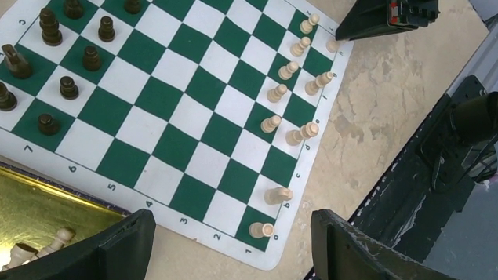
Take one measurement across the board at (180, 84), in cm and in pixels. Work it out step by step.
Real size: about 33.6 cm
Opposite edges: (8, 9), (318, 145)
Apparent size = sqrt((318 - 8)^2 + (145 - 9)^2) = 339 px
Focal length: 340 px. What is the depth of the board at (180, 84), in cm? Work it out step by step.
Distance = focal length * real size / apparent size = 340 * 33.6 / 339 = 33.7 cm
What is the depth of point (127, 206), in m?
0.306
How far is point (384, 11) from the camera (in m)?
0.363
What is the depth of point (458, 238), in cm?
46.4
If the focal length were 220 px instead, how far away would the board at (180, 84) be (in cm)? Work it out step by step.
Distance = focal length * real size / apparent size = 220 * 33.6 / 339 = 21.8 cm
